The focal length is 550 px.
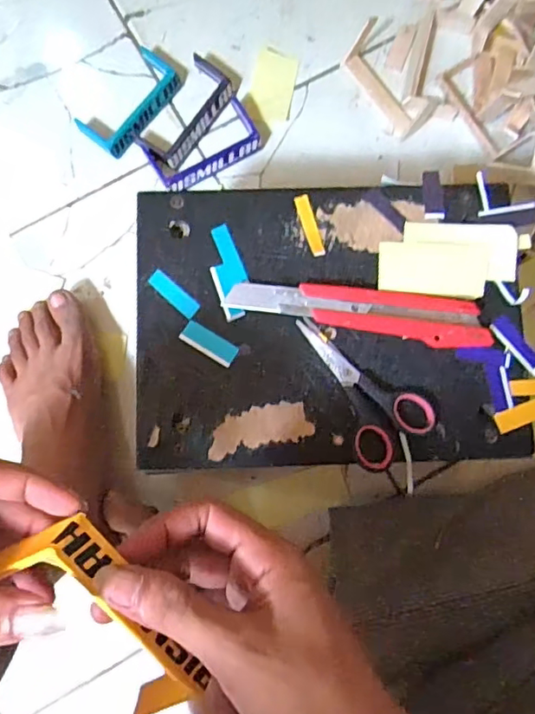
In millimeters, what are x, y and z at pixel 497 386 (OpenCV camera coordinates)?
(162, 21, 389)

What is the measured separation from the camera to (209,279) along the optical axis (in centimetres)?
39.7

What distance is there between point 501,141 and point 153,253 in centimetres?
36.0

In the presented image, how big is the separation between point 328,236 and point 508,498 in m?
0.262

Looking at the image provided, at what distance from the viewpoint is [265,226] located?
1.328 feet

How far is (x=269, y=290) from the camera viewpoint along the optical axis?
0.391 m

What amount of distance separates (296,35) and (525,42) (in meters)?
0.219

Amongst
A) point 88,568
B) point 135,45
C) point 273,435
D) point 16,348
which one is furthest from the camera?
point 135,45

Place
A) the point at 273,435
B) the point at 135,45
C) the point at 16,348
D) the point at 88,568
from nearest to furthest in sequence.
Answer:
1. the point at 88,568
2. the point at 273,435
3. the point at 16,348
4. the point at 135,45

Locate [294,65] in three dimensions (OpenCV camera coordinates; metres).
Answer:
(0.028, -0.297, 0.562)

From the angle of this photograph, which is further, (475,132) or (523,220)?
(475,132)

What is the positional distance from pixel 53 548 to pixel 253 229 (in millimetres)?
259

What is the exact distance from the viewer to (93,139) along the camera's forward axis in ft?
1.793

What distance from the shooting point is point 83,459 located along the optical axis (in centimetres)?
44.5

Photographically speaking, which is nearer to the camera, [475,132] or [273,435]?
[273,435]

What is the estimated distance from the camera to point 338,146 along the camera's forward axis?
55.1 cm

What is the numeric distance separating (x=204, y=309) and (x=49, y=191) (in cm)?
26.0

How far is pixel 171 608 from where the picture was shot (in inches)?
9.04

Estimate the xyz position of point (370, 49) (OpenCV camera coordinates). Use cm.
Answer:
(10.5, -31.4, 56.4)

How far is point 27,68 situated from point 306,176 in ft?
1.006

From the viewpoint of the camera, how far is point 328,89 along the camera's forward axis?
1.831 feet

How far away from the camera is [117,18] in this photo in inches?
22.32

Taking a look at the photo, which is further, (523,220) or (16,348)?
(16,348)
